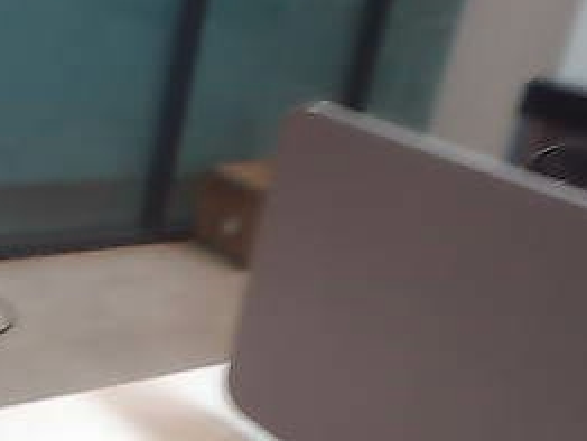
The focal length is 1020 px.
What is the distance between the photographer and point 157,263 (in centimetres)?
362.8

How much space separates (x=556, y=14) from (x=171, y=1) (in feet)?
5.460

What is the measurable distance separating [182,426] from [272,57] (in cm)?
290.9

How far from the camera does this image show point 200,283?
3519 mm

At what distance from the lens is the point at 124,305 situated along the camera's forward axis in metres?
3.189

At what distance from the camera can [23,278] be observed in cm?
320.7

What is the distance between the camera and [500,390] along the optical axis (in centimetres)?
83.0

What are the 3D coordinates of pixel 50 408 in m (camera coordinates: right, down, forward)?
(-0.247, 0.193, 1.020)

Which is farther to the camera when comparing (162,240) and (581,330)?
(162,240)

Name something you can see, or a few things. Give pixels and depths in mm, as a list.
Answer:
- grey divider (541, 386): 804 mm

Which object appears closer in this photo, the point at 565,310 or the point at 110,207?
the point at 565,310

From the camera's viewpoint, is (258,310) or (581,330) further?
(258,310)

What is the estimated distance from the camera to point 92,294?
3.214 m

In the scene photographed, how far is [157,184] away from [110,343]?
0.920 meters

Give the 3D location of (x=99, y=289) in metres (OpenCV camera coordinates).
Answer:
(-0.628, 0.227, 3.267)

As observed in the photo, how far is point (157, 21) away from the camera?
3462 millimetres

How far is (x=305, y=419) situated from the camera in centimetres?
98.3

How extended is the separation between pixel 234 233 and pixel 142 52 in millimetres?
767
